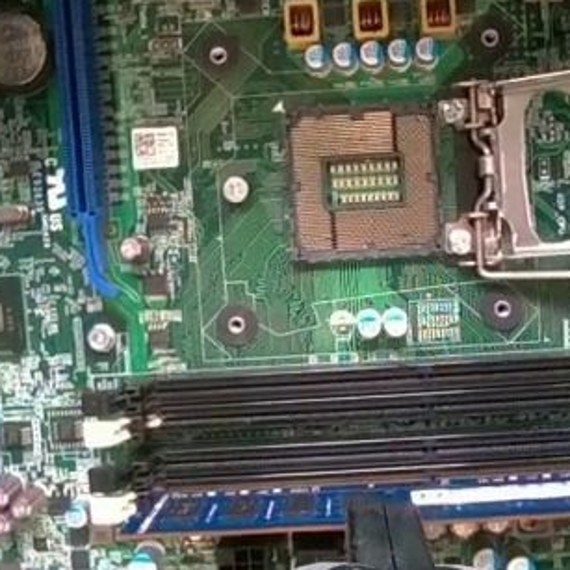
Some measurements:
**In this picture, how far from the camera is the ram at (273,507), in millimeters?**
About 193 mm.

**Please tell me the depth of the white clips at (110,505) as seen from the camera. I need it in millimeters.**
That's 195 mm.

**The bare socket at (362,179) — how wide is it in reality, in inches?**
Somewhere near 1.6 in.

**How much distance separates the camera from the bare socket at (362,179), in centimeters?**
20.4 cm.

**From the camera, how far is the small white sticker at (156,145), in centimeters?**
The camera is 20.5 cm from the small white sticker at (156,145).

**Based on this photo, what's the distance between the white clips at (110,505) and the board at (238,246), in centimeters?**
Just about 7.8 cm.

